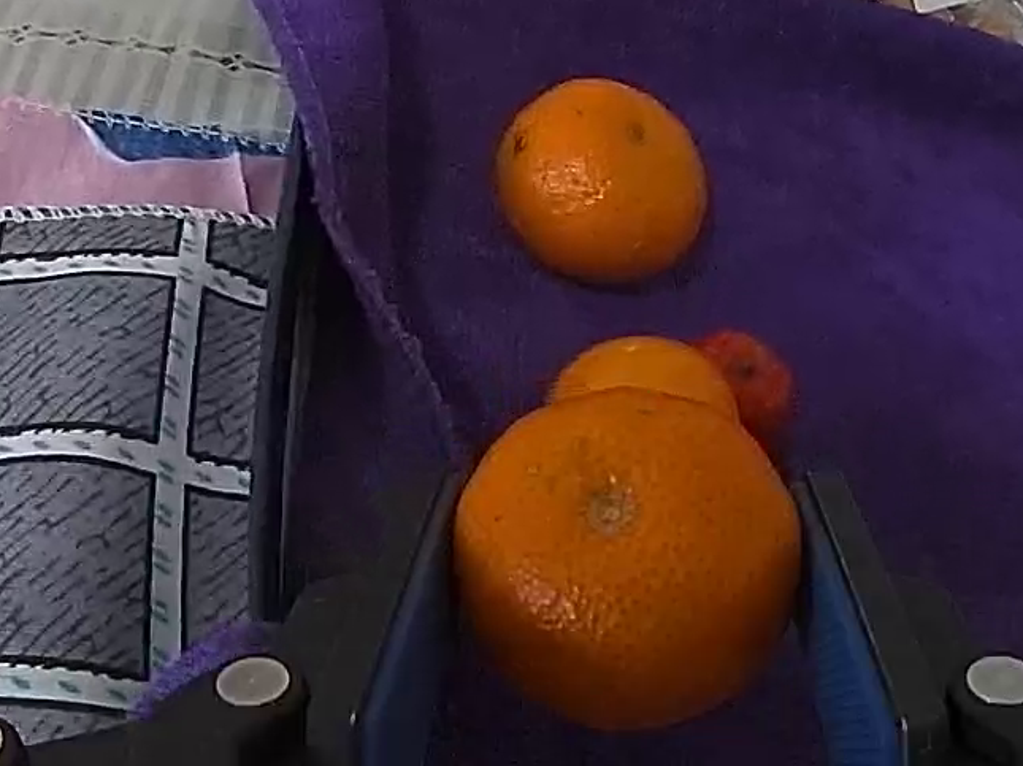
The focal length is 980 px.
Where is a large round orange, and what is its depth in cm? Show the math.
Pixel: (627, 532)
Edges: (454, 558), (798, 558)
Size in the image = 798 - 454 = 344 px
Physical size ≈ 3.7 cm
Depth = focal length · physical size / size in the image = 980 · 3.7 / 344 = 10.5 cm
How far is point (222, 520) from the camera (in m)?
0.138
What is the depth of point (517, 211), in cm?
18.4
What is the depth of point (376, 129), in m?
0.173
